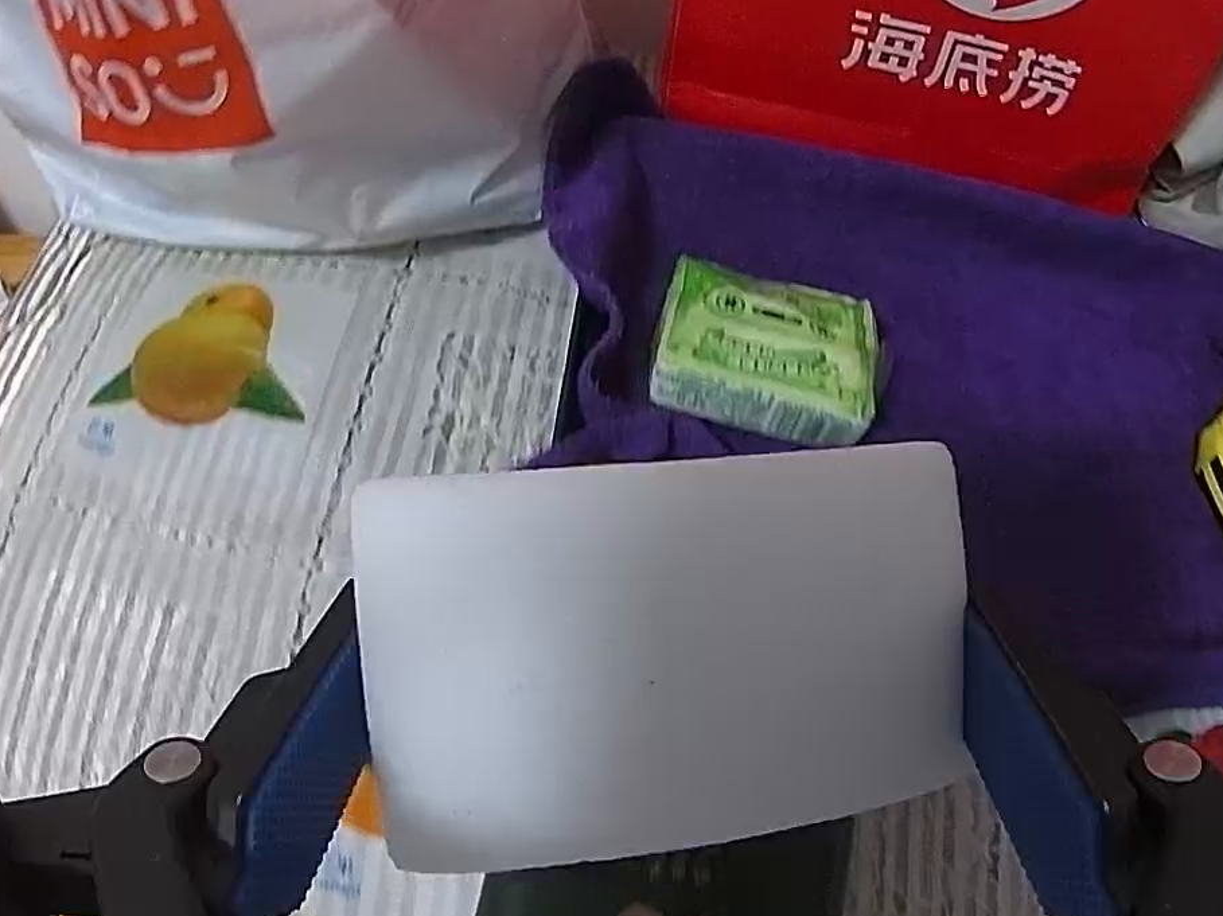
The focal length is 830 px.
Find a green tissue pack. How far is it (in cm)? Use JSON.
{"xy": [776, 359], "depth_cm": 26.7}
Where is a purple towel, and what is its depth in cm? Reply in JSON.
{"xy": [1068, 347], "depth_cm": 33.2}
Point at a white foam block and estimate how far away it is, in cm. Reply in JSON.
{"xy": [604, 663], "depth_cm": 9.6}
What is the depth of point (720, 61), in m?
0.308
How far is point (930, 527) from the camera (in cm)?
10.7
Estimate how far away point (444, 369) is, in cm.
28.9
